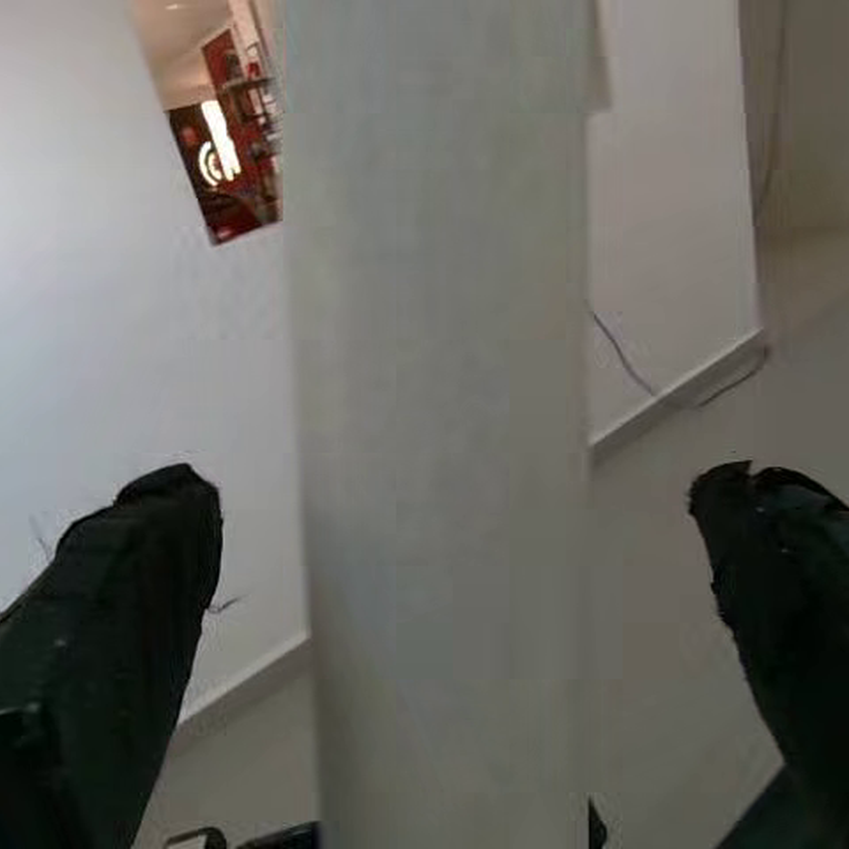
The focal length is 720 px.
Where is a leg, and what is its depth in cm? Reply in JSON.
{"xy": [441, 443], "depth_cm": 8.1}
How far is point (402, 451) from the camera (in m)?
0.082
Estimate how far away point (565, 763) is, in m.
0.082
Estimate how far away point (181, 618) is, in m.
0.086
